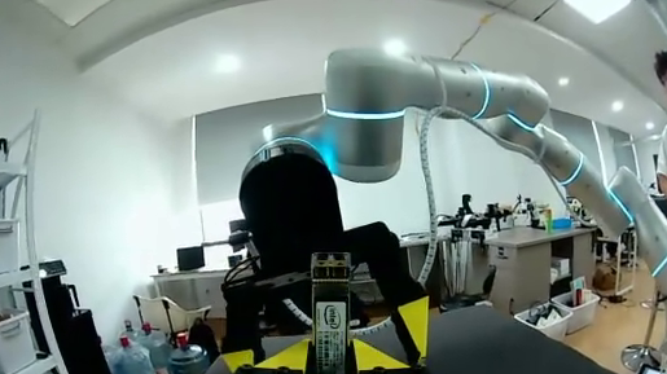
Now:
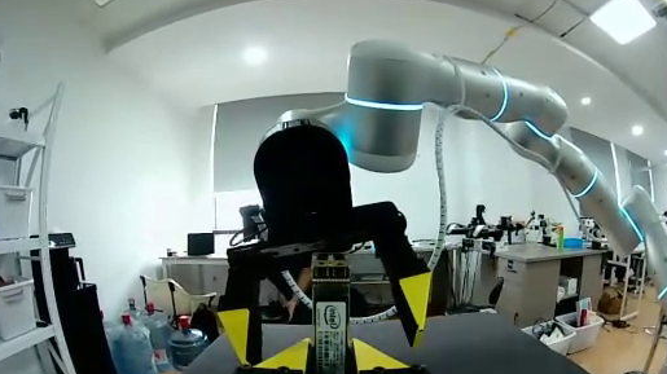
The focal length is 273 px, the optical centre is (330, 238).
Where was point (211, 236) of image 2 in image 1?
[201, 249]
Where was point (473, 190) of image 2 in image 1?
[458, 180]
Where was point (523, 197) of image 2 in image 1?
[508, 181]
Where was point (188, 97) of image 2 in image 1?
[165, 111]
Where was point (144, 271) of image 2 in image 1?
[137, 291]
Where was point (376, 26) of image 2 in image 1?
[348, 25]
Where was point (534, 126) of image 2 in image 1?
[516, 118]
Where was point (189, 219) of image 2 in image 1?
[176, 233]
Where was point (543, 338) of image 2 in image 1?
[540, 321]
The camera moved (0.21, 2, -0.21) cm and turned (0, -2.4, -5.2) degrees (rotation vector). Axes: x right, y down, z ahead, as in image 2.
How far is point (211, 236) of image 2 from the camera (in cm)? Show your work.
In image 1: (201, 249)
Lens distortion: too large to triangulate
Estimated depth ≈ 258.2 cm
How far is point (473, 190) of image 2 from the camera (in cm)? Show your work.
In image 1: (458, 180)
Lens distortion: too large to triangulate
Estimated depth ≈ 281.6 cm
